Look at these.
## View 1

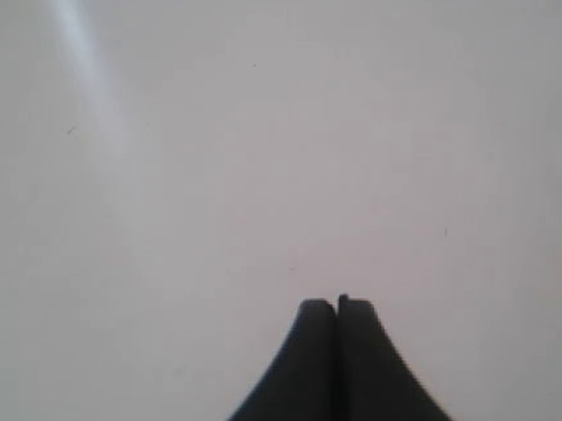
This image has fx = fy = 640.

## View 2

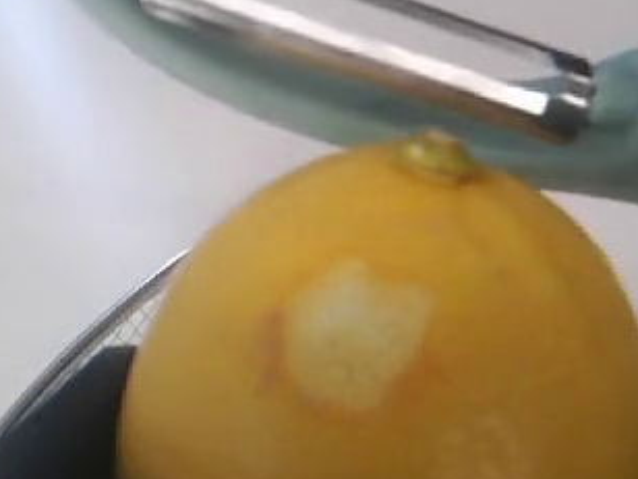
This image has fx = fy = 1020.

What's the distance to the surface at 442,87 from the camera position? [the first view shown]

The range from the camera to the surface at 442,87 is 47 centimeters.

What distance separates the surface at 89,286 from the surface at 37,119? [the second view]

The estimated distance from the surface at 37,119 to the surface at 89,286 is 13 centimeters.

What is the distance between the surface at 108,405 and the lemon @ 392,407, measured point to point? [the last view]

The surface at 108,405 and the lemon @ 392,407 sit about 3 centimeters from each other.

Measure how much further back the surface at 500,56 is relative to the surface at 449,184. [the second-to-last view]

The depth gap between the surface at 449,184 and the farther surface at 500,56 is 12 centimeters.

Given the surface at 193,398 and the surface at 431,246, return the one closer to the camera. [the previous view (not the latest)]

Between the surface at 193,398 and the surface at 431,246, the one closer to the camera is the surface at 193,398.

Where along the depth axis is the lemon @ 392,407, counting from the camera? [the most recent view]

Judging by eye, the lemon @ 392,407 is 8 centimeters from the camera.

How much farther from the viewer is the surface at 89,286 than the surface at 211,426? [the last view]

The surface at 89,286 is more remote from the camera than the surface at 211,426 by 36 centimeters.

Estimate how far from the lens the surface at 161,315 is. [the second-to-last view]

The surface at 161,315 has a depth from the camera of 33 centimeters.

